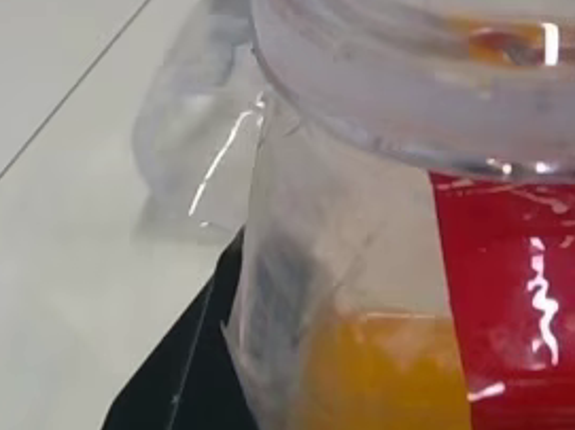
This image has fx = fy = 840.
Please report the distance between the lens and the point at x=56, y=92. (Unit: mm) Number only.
382
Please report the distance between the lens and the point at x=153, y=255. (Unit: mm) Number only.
289
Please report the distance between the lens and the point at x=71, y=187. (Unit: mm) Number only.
326
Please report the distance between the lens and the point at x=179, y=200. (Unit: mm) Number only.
302
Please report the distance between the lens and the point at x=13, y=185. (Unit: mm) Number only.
333
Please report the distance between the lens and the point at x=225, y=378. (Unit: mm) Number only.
69
